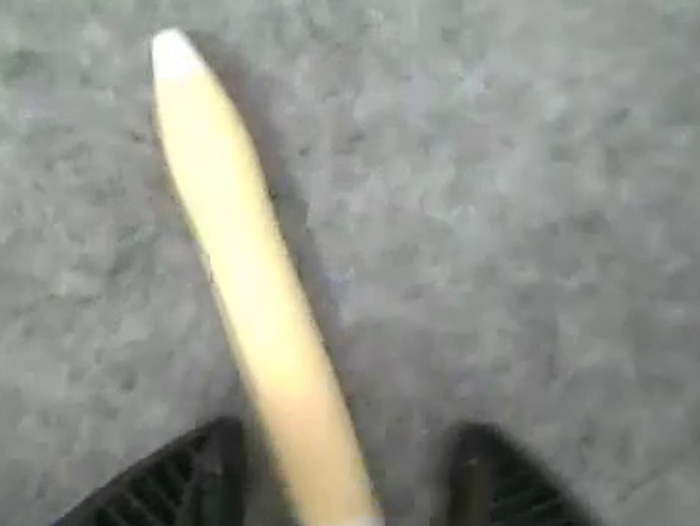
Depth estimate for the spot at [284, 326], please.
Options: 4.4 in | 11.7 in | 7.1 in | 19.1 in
4.4 in
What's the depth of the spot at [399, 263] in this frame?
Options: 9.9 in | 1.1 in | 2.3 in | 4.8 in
4.8 in
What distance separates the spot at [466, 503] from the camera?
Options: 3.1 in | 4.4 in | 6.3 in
4.4 in
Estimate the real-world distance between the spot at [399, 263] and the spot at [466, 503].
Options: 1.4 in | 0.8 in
1.4 in
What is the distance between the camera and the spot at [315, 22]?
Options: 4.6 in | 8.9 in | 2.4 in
4.6 in
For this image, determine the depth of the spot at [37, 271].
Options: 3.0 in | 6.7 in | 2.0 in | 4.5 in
4.5 in
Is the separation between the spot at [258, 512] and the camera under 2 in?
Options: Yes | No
No
